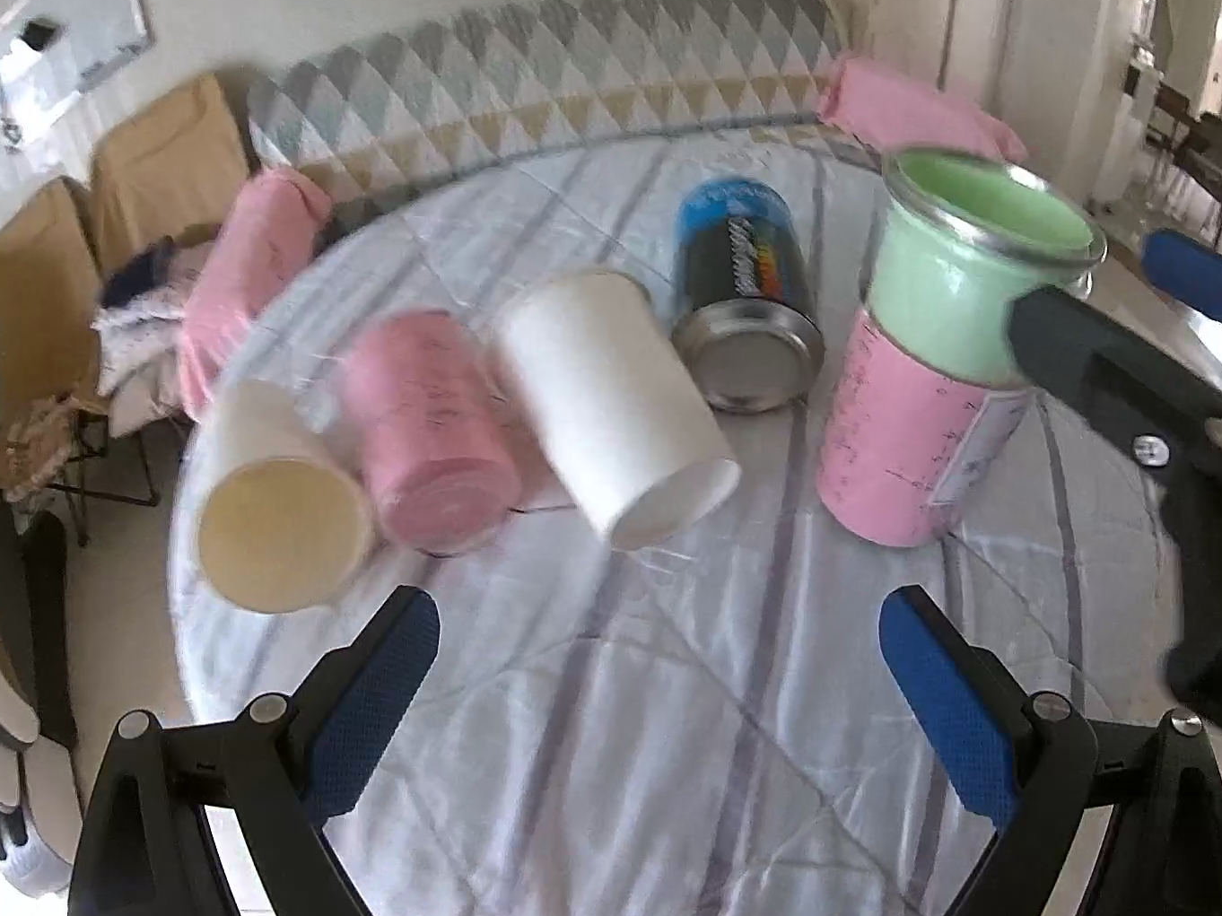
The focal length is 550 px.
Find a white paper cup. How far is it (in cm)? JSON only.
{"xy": [620, 420], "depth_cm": 17.0}
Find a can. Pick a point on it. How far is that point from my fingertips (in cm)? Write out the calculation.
Where the fingertips would meet: at (652, 577), depth ~ 13.1 cm
Can: at (745, 335), depth ~ 20.4 cm
Forward = object depth - fingertip depth = 20.4 - 13.1 = 7.3 cm
Right of the fingertips ~ 3.5 cm
Down from the fingertips ~ -7.2 cm
Total distance = sqrt(forward**2 + right**2 + down**2) = sqrt(7.3**2 + 3.5**2 + (-7.2)**2) = 10.8 cm
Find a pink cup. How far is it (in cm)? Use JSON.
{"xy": [440, 472], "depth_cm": 17.1}
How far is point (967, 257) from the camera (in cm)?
10.9
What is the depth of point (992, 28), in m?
1.588
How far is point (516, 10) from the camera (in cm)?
99.4
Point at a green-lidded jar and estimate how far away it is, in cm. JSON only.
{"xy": [973, 233], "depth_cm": 10.4}
